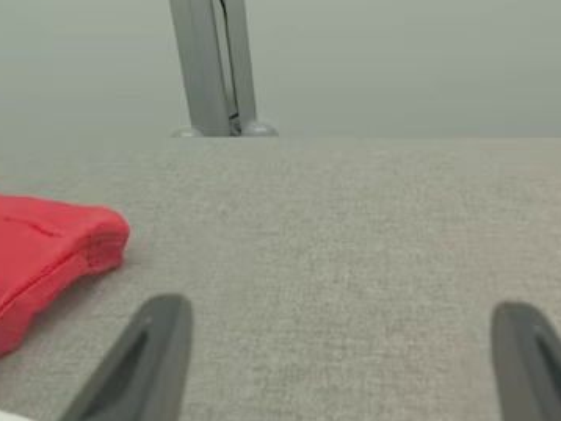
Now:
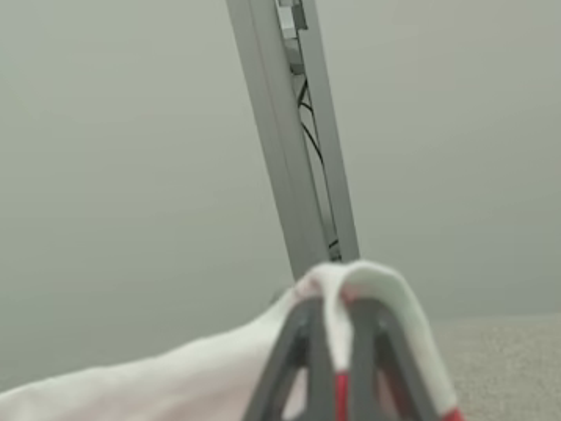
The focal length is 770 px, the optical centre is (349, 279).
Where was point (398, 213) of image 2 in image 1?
[295, 71]
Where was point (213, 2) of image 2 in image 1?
out of view
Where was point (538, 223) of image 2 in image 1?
[423, 90]
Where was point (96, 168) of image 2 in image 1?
out of view
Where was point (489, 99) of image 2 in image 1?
out of view
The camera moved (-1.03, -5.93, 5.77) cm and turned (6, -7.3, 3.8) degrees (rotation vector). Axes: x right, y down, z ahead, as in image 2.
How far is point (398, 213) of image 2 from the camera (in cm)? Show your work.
Same point in image 1: (295, 71)
Lens distortion: small
Corrected for the turn = (295, 71) rotated by (-6, 7.3, -3.8) degrees = (383, 156)
Disparity in y = 156 - 213 = -57 px
Pixels from centre = 156 - 279 = -123 px
Depth = (focal length * move down - pixels from centre * move ahead) / disparity = (770 * (-5.93) - (-123) * 5.77) / (-57) = (-4566.1 - (-709.71)) / (-57) = -3856.39 / (-57) = 67.7 cm
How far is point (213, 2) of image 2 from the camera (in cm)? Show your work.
Same point in image 1: out of view, so can't triangulate
Depth by eye ≈ 61.3 cm
